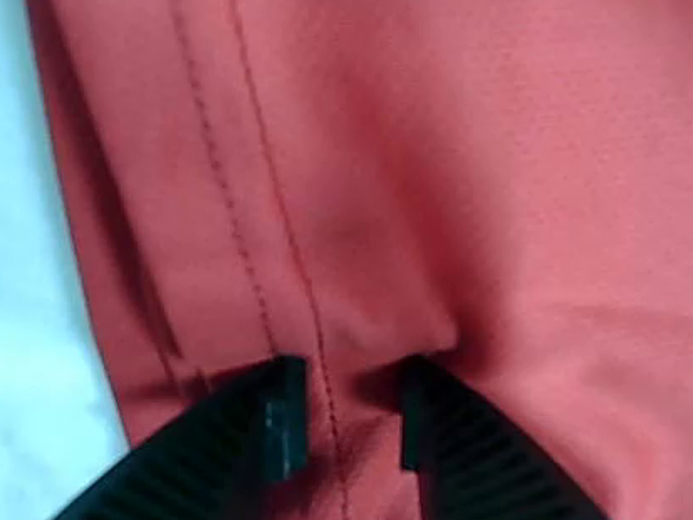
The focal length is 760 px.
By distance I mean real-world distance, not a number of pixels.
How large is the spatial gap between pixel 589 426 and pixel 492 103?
61 mm

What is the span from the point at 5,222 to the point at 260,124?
4.0 cm

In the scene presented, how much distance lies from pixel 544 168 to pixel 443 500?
0.156 ft

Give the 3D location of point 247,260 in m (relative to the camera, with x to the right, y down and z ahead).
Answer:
(-0.014, 0.000, 0.110)

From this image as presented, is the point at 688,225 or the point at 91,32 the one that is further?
the point at 688,225

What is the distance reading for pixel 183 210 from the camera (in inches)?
4.14

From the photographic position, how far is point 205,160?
0.338 feet

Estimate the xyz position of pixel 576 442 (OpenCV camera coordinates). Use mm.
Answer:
(40, 32, 131)

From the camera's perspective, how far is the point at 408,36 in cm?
9.8

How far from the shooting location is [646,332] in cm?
12.3

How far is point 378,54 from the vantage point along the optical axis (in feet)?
0.33

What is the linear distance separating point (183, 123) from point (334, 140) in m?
0.02

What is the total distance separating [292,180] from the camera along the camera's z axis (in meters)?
0.11

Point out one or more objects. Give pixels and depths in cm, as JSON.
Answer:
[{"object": "red shirt", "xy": [474, 123], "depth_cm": 10.3}]

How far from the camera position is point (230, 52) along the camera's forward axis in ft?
0.32

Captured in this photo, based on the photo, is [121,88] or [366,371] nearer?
[121,88]

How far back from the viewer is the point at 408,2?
0.312ft
